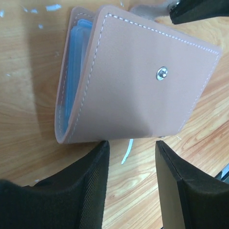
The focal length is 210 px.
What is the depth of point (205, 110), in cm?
23.8
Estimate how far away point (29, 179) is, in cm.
12.2
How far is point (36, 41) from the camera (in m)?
0.112
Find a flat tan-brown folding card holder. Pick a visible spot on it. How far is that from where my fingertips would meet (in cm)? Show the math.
Where the fingertips would meet: at (133, 144), depth ~ 14.9 cm
Flat tan-brown folding card holder: at (133, 92), depth ~ 12.0 cm
Forward = object depth - fingertip depth = 12.0 - 14.9 = -2.9 cm
Right of the fingertips ~ 0.0 cm
Down from the fingertips ~ -3.3 cm
Distance = sqrt(forward**2 + right**2 + down**2) = sqrt((-2.9)**2 + 0.0**2 + (-3.3)**2) = 4.4 cm
